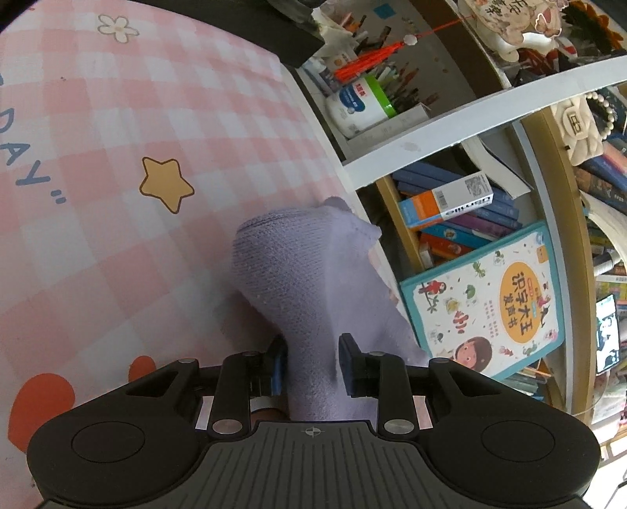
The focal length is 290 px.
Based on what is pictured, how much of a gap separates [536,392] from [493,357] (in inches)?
10.71

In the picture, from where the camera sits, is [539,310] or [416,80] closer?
[539,310]

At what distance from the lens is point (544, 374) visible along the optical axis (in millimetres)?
451

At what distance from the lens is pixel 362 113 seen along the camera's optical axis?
426 millimetres

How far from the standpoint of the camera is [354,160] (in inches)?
15.83

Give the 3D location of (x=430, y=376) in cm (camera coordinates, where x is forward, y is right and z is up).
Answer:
(8.8, 3.9, -3.6)

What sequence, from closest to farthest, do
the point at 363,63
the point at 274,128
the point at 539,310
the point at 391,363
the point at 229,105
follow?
the point at 391,363 < the point at 229,105 < the point at 274,128 < the point at 363,63 < the point at 539,310

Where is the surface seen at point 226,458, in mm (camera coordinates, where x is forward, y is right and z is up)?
(49, -18, -39)

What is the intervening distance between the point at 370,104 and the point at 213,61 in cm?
28.5

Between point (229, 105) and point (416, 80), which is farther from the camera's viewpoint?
point (416, 80)

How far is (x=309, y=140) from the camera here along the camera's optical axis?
33.2 centimetres

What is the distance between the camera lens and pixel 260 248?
0.116 m

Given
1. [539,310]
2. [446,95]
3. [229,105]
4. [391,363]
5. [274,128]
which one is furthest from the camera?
[446,95]

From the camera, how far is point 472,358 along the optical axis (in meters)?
0.424

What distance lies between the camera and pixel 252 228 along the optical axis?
0.381 ft

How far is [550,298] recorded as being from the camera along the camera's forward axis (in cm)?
39.4

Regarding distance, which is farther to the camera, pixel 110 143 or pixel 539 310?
pixel 539 310

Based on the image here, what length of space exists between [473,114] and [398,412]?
0.399m

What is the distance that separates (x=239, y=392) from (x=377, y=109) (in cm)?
46.9

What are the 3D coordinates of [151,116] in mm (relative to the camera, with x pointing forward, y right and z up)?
(137, -97, 92)

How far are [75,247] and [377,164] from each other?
38.3cm

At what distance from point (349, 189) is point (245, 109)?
0.650 ft

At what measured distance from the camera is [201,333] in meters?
0.130
